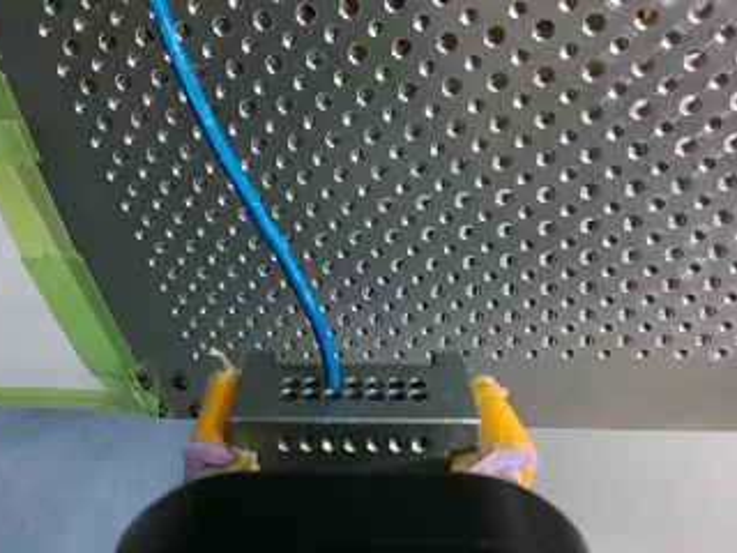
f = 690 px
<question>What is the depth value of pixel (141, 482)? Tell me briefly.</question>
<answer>Somewhere near 66.1cm.</answer>
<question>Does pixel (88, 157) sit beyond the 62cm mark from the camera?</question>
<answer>no</answer>
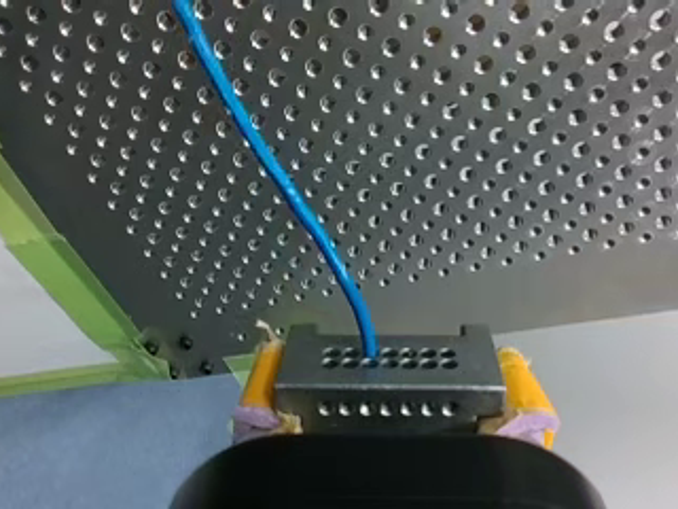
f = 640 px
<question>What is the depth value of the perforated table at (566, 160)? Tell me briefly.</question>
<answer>Somewhere near 33.5cm.</answer>
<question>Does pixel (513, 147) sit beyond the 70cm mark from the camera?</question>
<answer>no</answer>
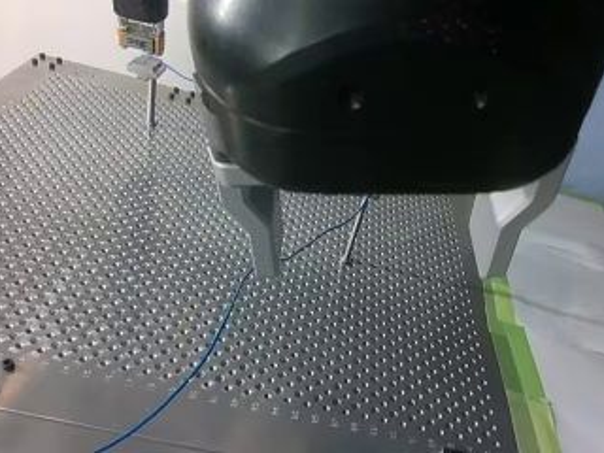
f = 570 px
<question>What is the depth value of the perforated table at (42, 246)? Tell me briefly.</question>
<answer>Somewhere near 67.4cm.</answer>
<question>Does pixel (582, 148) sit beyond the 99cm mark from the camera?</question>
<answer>yes</answer>
